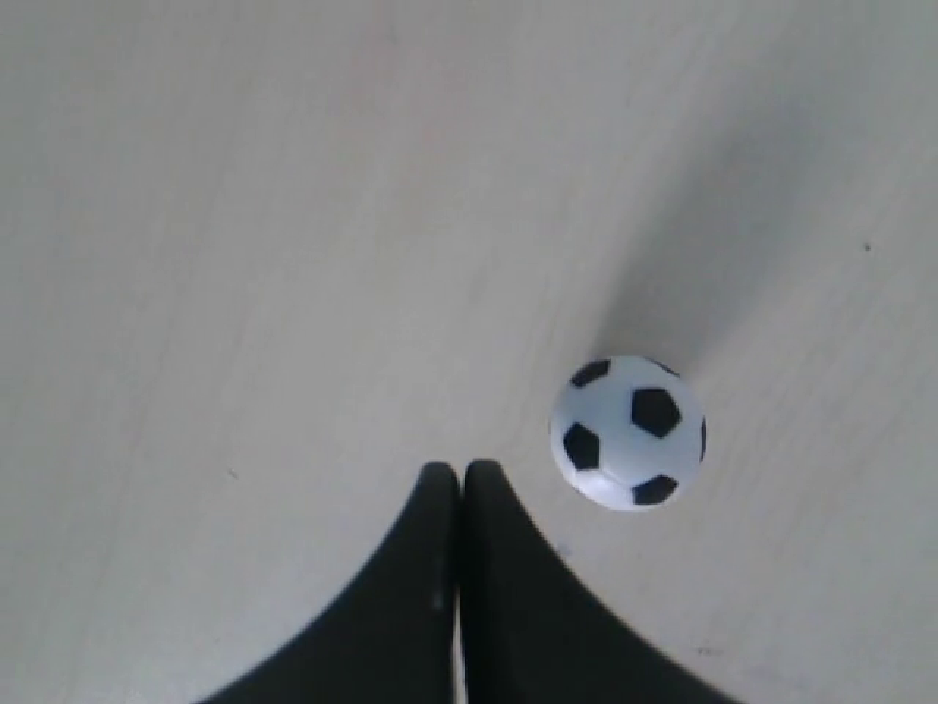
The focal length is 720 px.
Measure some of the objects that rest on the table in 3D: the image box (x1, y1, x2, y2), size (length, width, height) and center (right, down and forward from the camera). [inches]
- black and white soccer ball: [550, 356, 706, 510], [1.2, 1.2, 1.4], [1.4, 0.6, 6.6] in

